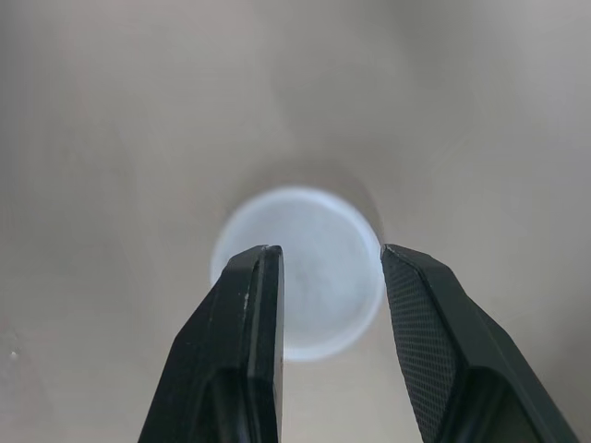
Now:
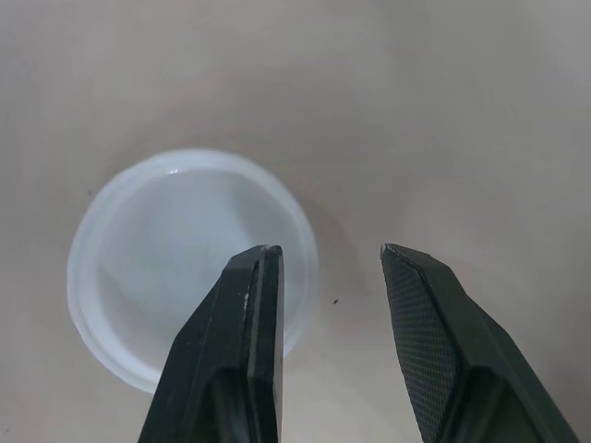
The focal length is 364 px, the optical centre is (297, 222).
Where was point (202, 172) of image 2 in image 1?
[309, 210]
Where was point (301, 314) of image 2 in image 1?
[368, 319]
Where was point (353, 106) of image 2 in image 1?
[416, 178]
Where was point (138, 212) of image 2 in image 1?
[261, 231]
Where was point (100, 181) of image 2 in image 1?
[234, 204]
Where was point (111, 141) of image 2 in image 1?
[244, 176]
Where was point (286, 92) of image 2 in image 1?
[372, 161]
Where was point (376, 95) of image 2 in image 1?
[433, 173]
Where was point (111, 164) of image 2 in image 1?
[243, 193]
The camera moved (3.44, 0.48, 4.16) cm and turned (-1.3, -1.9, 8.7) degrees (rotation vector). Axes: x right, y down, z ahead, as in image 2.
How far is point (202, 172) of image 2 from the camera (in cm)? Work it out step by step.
Match in image 1: (309, 210)
Lens distortion: small
Without the rotation = (309, 210) rotated by (1.3, 1.9, -8.7) degrees = (318, 199)
Shift in x = 318 − 202 = 116 px
Pixels from centre = 318 − 297 = 21 px
Depth = (focal length × move right − pixels from centre × move ahead) / shift = (364 × 3.44 − 21 × 4.16) / 116 = (1252.16 − 87.36) / 116 = 1164.8 / 116 = 10.0 cm
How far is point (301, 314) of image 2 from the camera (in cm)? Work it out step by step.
Match in image 1: (368, 319)
Lens distortion: small
Without the rotation = (368, 319) rotated by (1.3, 1.9, -8.7) degrees = (393, 298)
Shift in x = 393 − 301 = 92 px
Pixels from centre = 393 − 297 = 96 px
Depth = (focal length × move right − pixels from centre × move ahead) / shift = (364 × 3.44 − 96 × 4.16) / 92 = (1252.16 − 399.36) / 92 = 852.8 / 92 = 9.3 cm
